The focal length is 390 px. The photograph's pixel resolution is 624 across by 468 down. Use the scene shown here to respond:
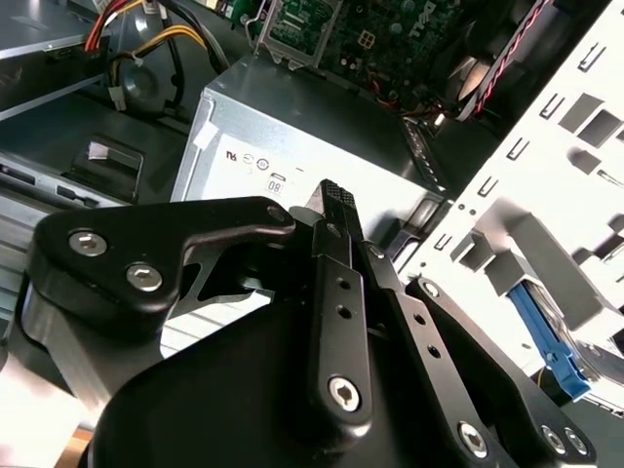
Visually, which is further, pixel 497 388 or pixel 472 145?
pixel 472 145

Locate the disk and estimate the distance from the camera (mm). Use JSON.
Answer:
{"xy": [547, 335], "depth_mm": 331}

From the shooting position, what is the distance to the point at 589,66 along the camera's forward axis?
0.158 m

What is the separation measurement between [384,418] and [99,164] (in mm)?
207

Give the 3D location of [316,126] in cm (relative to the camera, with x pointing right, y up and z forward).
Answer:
(0.3, 5.8, 21.2)

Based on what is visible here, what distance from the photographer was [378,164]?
20.8 centimetres

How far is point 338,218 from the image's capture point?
0.139 meters

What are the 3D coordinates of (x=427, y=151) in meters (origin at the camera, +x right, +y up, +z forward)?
(0.083, 0.057, 0.273)

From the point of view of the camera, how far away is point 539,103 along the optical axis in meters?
0.167

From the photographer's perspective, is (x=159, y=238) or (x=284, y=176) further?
(x=284, y=176)

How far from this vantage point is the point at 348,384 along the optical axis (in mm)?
65

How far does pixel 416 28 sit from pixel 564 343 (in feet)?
0.913

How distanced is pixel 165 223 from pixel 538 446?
0.091 meters

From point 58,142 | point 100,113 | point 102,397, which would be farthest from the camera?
point 100,113

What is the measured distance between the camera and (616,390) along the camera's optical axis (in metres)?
0.302

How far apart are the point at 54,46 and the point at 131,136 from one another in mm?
86

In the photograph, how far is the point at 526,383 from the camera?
0.091 meters

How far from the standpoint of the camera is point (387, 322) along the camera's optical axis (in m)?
0.096
